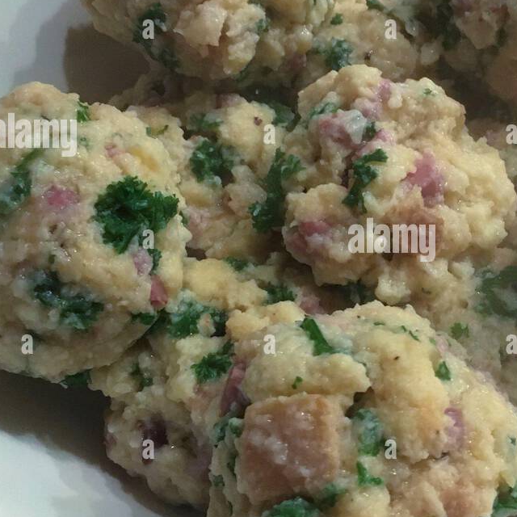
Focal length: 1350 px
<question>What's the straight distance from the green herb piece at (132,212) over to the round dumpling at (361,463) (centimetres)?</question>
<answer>7.4</answer>
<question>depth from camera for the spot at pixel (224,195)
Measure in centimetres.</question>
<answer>31.3</answer>
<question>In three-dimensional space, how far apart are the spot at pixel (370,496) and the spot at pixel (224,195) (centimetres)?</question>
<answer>9.4</answer>
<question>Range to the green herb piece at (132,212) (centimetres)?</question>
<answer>28.0</answer>
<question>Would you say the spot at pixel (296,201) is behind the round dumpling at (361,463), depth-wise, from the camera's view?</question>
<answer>Yes.</answer>
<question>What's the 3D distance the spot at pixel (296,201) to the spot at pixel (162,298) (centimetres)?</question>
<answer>3.6</answer>
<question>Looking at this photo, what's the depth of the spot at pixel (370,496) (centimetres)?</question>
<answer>25.0</answer>
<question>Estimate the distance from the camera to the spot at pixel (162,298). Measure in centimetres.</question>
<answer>28.4</answer>
